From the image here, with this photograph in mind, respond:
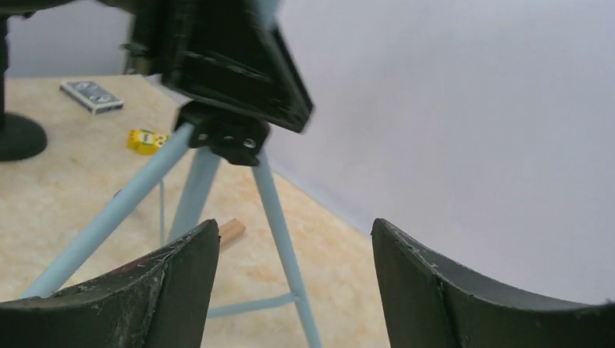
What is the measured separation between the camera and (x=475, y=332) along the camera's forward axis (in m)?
0.064

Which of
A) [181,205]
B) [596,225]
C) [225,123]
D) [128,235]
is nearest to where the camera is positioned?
[225,123]

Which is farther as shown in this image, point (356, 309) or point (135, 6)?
point (356, 309)

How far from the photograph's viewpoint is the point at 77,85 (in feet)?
2.060

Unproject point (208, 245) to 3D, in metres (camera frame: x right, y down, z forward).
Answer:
(-0.038, 0.028, 0.130)

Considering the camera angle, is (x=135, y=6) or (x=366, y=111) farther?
(x=366, y=111)

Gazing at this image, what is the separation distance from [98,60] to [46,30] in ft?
0.421

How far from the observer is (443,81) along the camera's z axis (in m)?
0.581

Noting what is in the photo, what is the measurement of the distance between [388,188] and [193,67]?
1.766ft

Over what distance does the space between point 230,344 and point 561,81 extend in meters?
0.593

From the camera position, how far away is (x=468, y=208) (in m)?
0.615

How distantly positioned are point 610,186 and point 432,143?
0.270 metres

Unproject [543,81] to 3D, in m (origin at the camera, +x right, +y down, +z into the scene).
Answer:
(0.365, -0.143, 0.524)

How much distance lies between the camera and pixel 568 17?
1.622ft

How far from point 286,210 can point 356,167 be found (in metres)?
0.169

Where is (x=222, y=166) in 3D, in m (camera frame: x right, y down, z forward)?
(-0.165, -0.014, 0.654)

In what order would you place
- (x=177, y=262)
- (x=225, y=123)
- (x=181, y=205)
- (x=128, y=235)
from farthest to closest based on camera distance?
(x=128, y=235), (x=181, y=205), (x=225, y=123), (x=177, y=262)

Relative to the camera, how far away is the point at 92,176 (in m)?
0.485

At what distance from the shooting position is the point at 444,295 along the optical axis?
0.078m

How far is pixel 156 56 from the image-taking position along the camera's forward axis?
0.177 metres

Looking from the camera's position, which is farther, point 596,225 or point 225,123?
point 596,225

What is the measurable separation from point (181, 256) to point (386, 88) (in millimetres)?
581

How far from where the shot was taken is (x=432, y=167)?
24.52 inches
